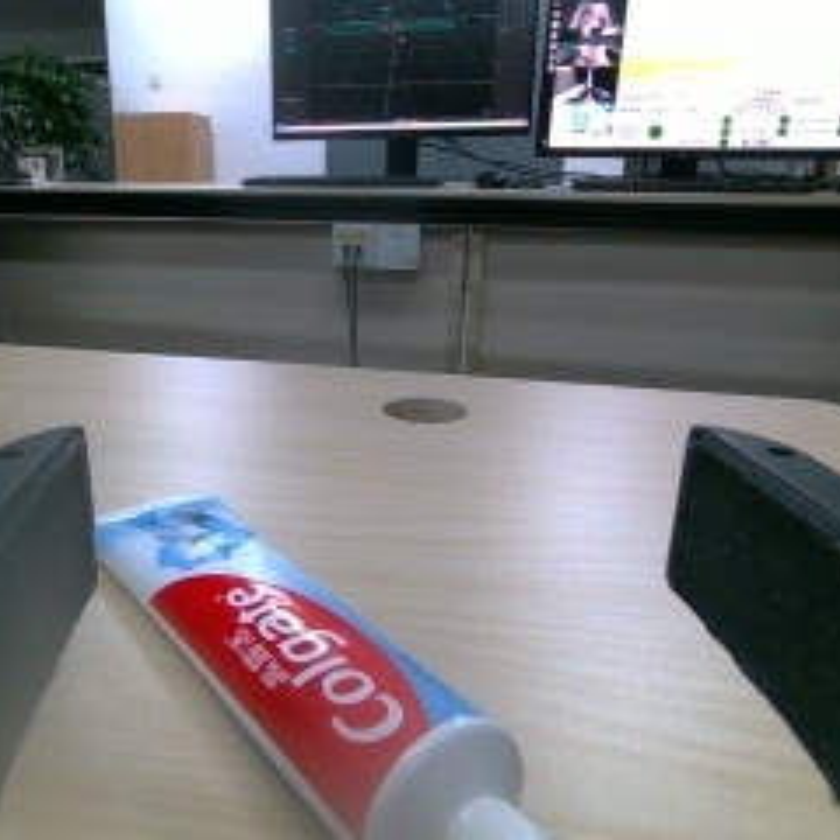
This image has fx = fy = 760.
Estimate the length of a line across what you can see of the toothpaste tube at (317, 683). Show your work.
True span ≈ 3.6 cm
Opposite edges: (263, 751), (366, 624)
Span in the image = √((366 − 263)² + (751 − 624)²) = 164 px
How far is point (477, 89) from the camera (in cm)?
163.1
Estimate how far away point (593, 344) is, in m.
1.392
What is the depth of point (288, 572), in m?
0.207
